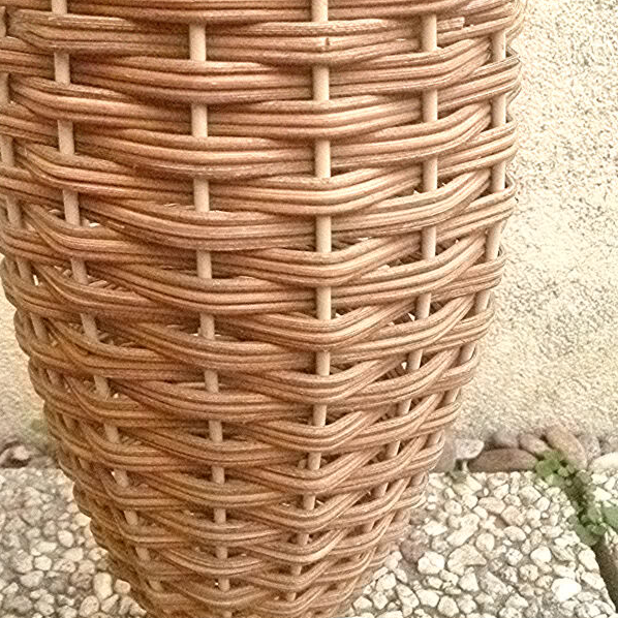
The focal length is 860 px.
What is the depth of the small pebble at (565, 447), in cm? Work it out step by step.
Edge pixels: (544, 430), (587, 463)
Real size ≈ 5.9 cm
Size in the image = √((587 − 544)² + (463 − 430)²) = 54 px
Depth = focal length × real size ÷ size in the image = 860 × 5.9 ÷ 54 = 94.0 cm
